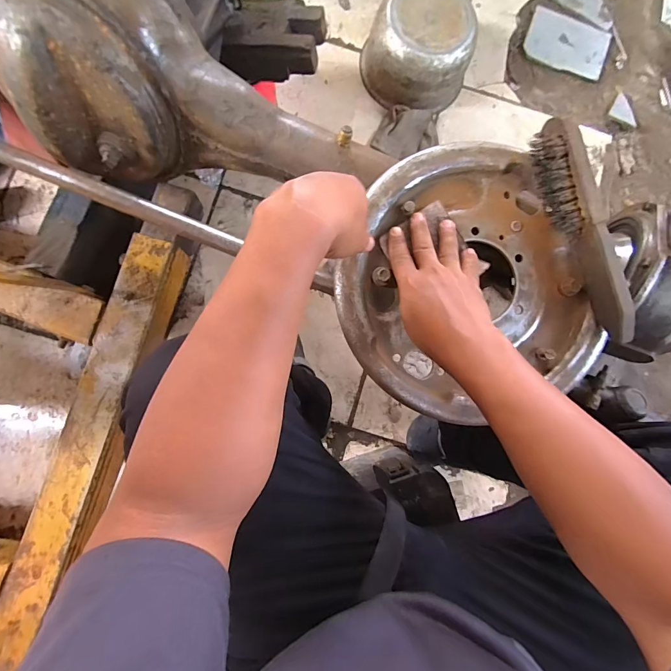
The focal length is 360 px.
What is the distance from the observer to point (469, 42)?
70.9 centimetres

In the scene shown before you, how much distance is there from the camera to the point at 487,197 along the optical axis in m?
0.413

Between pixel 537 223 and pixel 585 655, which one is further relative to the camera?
pixel 537 223

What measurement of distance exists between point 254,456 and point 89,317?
0.465 m

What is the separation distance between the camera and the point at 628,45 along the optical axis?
2.888 feet

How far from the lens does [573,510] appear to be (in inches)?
10.44

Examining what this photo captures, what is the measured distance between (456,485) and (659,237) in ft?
1.737

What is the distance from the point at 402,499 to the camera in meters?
0.505

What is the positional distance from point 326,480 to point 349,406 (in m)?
0.411

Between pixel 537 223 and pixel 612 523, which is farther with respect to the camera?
pixel 537 223

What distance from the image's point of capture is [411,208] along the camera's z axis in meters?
0.394

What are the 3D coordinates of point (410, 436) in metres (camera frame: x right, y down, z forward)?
(0.142, 0.194, 0.696)

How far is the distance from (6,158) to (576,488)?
2.000ft

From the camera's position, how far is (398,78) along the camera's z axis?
29.18 inches

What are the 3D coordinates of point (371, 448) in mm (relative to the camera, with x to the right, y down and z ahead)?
(71, 226, 725)

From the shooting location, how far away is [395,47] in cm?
70.5

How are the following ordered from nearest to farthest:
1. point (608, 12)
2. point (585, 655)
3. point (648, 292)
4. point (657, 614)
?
point (657, 614) < point (585, 655) < point (648, 292) < point (608, 12)

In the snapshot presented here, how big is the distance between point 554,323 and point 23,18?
0.608 m

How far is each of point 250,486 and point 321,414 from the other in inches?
14.58

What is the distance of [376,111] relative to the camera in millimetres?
805

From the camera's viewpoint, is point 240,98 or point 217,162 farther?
point 217,162

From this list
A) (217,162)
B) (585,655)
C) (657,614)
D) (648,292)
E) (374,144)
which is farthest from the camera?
(374,144)

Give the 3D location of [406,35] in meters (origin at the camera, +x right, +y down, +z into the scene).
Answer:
(0.133, -0.565, 0.696)
